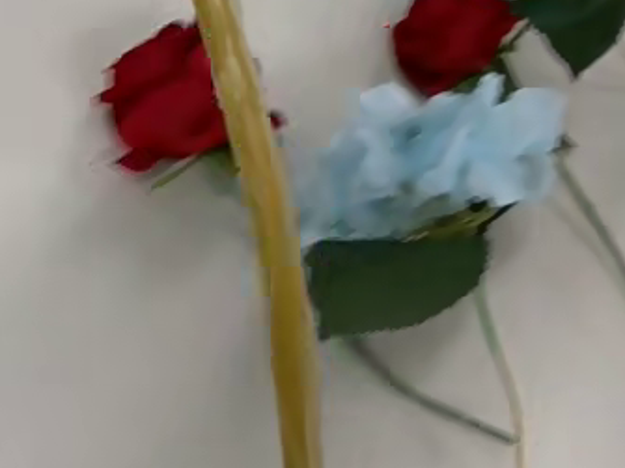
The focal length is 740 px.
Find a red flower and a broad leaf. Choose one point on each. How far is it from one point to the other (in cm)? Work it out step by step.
Red flower: at (448, 32), depth ≈ 45.4 cm
Broad leaf: at (346, 289), depth ≈ 34.4 cm
Offset across the image ≈ 16.8 cm
Depth offset = 45.4 - 34.4 = 11.0 cm
Total distance = √(offset across the image² + depth offset²) = √(16.8² + 11.0²) = 20.1 cm
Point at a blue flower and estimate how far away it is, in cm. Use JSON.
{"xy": [396, 161], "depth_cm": 37.3}
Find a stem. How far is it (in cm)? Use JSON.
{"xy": [491, 338], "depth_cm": 48.4}
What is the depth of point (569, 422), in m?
0.503
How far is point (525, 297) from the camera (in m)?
0.511
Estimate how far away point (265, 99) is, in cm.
44.2
